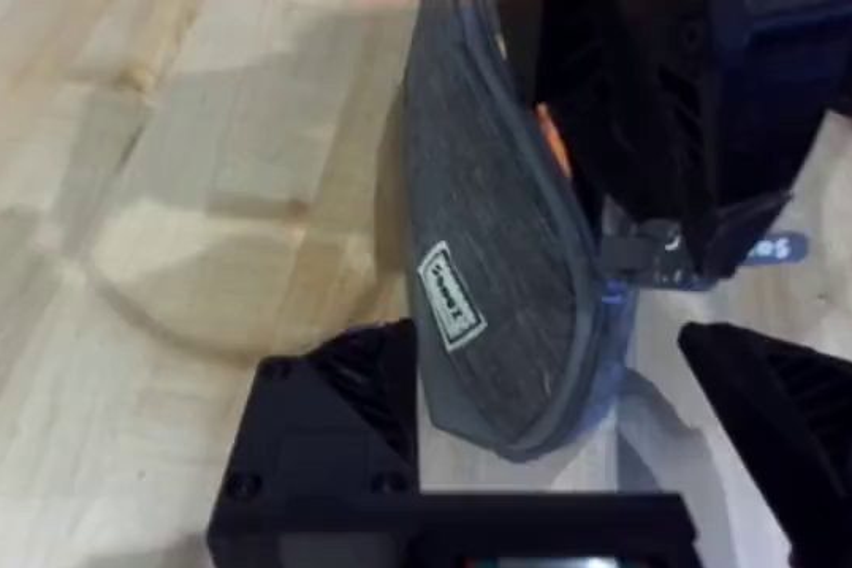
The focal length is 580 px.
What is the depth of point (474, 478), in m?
0.225
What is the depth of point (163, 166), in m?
0.272
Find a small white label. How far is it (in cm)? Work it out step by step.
Pixel: (458, 315)
Edge pixels: (427, 255), (468, 341)
Span in pixels = √((468 − 427)² + (341 − 255)²) = 95 px
True span ≈ 3.6 cm
Distance = focal length × true span / span in pixels = 580 × 3.6 / 95 = 22.0 cm
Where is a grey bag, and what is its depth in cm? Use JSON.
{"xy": [521, 310], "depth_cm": 18.6}
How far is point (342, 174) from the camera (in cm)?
28.4
